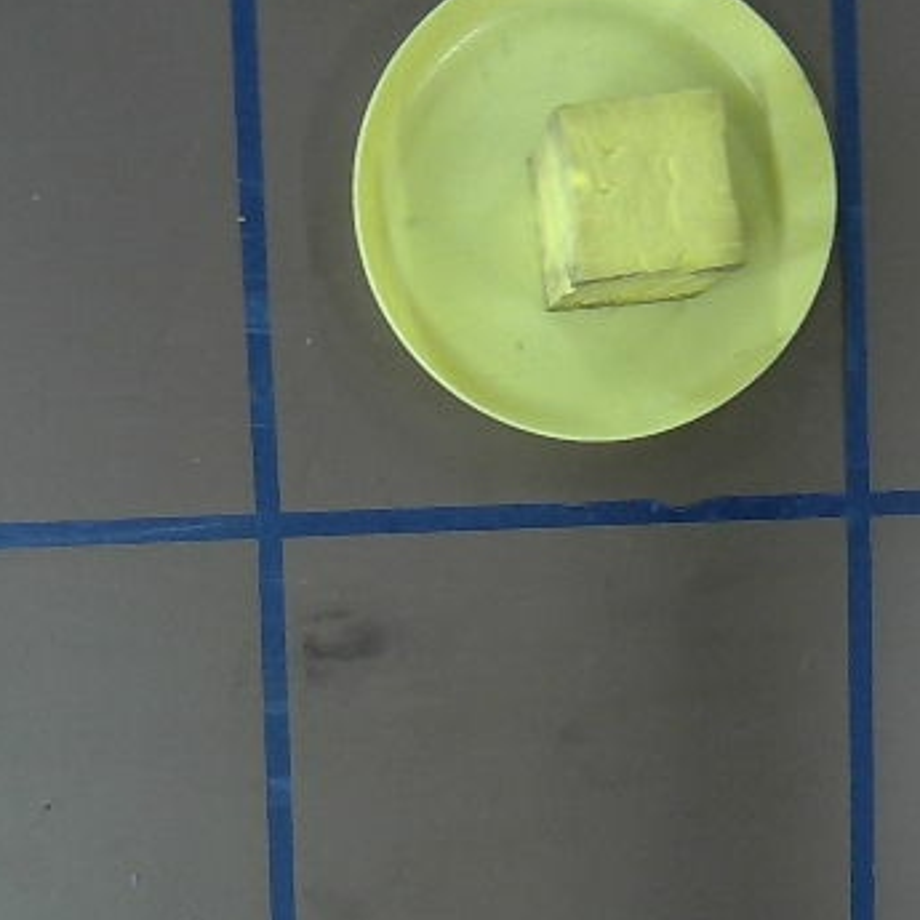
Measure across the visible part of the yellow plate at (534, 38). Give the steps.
True size: about 18.4 cm
Edge pixels: (356, 202), (836, 202)
Size in the image = 836 - 356 = 480 px
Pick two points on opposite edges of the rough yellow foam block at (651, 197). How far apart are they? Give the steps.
True size: about 6.8 cm
Edge pixels: (541, 211), (731, 188)
Size in the image = sqrt((731 - 541)^2 + (211 - 188)^2) = 191 px
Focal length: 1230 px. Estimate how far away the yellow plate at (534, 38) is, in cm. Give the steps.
Distance = focal length * true size / size in the image = 1230 * 18.4 / 480 = 47.1 cm
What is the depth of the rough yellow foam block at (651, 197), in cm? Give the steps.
Distance = focal length * true size / size in the image = 1230 * 6.8 / 191 = 43.8 cm
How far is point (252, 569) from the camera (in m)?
0.49
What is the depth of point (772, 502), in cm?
49.6
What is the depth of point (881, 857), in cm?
50.8
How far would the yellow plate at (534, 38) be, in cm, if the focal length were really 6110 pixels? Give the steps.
Distance = focal length * true size / size in the image = 6110 * 18.4 / 480 = 234.2 cm
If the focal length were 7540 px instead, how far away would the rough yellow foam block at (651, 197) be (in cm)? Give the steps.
Distance = focal length * true size / size in the image = 7540 * 6.8 / 191 = 268.4 cm
